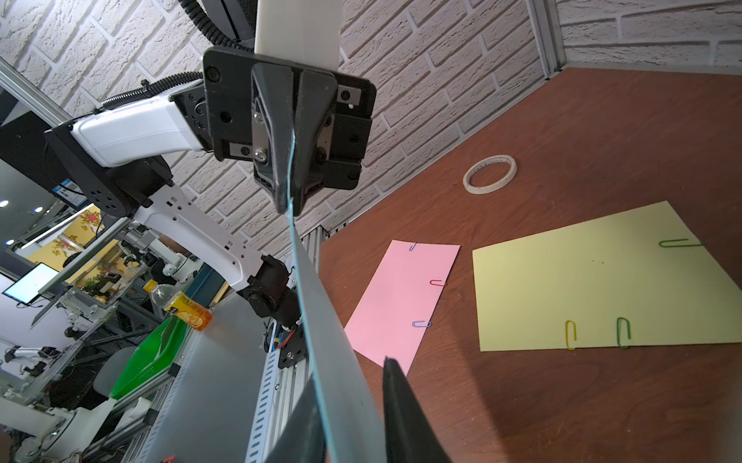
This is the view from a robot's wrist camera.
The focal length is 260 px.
To place the yellow document at (591, 272) at the pink document at (400, 296), which direction across the image would it travel, left or right?
Options: left | right
Answer:
left
The paperclip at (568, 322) is fixed in place. Closer to the camera or farther from it: which way does the pink document at (400, 296) have to go to reach it?
Options: farther | closer
Answer:
closer
Which side of the image would the pink document at (400, 296) move toward on its way to the paperclip, the left or the right?
Options: right | left
Answer:
right
Which direction, right or left, would a robot push the yellow document at (591, 272) to get it to the tape roll?
Options: left | right
Answer:
left
Starting from the pink document at (400, 296), which way in the image do you go to reach the tape roll: up or down?
Options: down | up
Answer:
up
Would a robot that picked up the yellow document at (591, 272) and carried it to the pink document at (400, 296) need to move it farther from the camera or closer to the camera?
Options: closer | farther
Answer:
farther
